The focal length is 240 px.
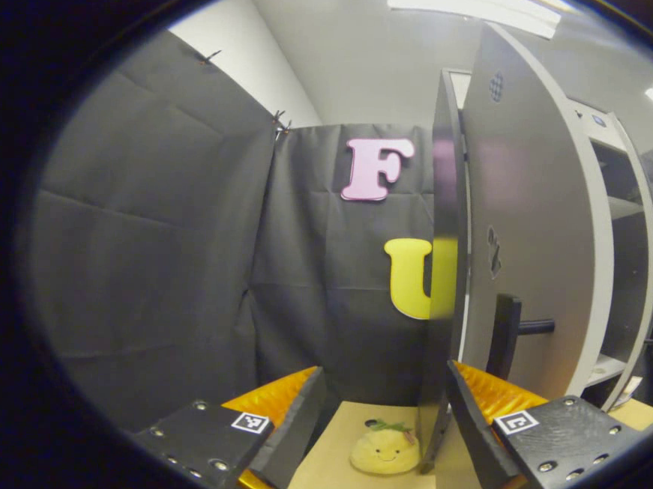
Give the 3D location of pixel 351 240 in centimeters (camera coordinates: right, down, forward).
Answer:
(8.9, -1.5, 86.2)

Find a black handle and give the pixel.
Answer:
(517, 330)

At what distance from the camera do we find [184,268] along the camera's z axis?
0.652 meters

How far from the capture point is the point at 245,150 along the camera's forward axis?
0.910 meters

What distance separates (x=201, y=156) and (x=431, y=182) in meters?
0.855

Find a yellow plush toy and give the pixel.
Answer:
[384,450]

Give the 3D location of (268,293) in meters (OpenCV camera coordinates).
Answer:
(-0.226, 0.207, 0.878)

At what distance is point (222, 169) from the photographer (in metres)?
0.807

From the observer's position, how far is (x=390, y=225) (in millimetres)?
830

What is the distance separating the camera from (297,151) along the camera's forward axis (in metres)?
0.981

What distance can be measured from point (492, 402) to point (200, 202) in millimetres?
865

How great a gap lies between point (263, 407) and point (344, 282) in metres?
0.766

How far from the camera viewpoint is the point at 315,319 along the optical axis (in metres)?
0.846

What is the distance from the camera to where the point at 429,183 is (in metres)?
0.813

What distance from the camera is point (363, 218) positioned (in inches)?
34.01
